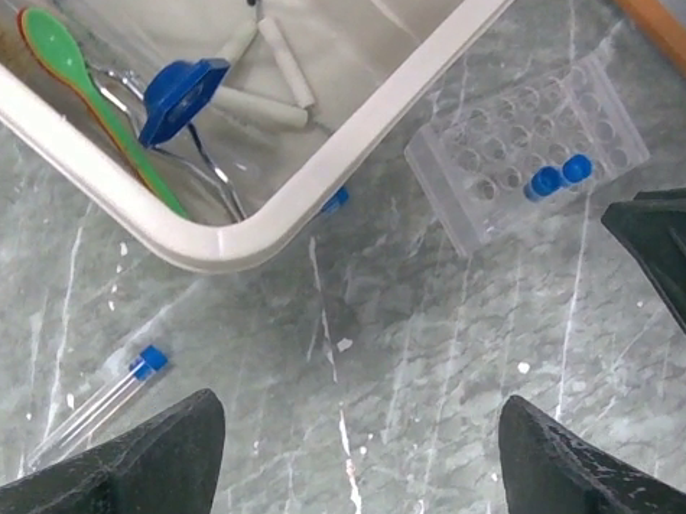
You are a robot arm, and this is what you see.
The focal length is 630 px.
Q1. For someone standing across from the camera and looking straight back at it, is the blue cap at 576,169 to the right or left of the blue-capped test tube at 100,407?
A1. left

Q2. If a scanner bar swept this photo starting at its right side, which would it pass over sooner, the blue cap at 576,169 or the blue-capped test tube at 100,407?
A2. the blue cap

